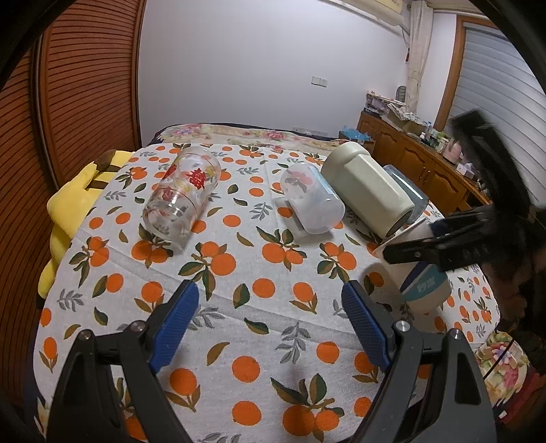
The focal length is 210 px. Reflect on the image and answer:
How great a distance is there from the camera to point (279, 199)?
0.29 m

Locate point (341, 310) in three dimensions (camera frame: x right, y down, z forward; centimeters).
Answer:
(6.6, 7.9, 17.9)

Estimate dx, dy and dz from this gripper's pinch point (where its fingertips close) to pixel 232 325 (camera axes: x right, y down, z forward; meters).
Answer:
(-0.030, 0.044, 0.022)

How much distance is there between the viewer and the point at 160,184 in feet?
0.61

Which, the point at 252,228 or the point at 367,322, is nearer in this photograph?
the point at 367,322

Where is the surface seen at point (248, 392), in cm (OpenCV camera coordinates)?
(-1.6, 11.8, 11.5)

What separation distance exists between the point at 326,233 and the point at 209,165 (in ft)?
0.54

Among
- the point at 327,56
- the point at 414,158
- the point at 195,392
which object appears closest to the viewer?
the point at 195,392

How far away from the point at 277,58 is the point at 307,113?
2.225 feet

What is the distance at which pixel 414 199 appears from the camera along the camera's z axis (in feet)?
0.92

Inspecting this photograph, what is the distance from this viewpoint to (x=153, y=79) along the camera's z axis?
1409 mm

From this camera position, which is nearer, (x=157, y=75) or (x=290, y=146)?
(x=290, y=146)

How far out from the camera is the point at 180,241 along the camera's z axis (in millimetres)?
200

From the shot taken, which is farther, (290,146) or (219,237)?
(290,146)

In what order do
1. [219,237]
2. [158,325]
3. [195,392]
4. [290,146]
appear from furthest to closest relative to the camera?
1. [290,146]
2. [219,237]
3. [195,392]
4. [158,325]

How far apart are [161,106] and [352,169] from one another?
2151 millimetres

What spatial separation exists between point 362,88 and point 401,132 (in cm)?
77.0

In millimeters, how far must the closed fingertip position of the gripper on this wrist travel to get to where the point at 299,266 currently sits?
85

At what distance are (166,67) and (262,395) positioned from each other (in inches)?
89.37

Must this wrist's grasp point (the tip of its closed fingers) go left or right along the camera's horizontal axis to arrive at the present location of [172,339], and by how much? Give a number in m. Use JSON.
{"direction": "left", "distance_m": 0.043}

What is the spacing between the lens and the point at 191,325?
0.14 m

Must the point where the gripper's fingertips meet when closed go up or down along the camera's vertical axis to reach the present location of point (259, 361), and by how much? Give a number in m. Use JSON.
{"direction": "down", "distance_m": 0.066}

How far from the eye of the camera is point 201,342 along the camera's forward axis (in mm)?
137

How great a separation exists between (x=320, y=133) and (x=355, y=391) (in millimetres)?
2405

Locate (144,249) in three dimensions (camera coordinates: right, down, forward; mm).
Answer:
(-130, 23, 187)

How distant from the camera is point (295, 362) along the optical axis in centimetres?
13.7

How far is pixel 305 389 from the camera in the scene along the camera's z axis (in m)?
0.12
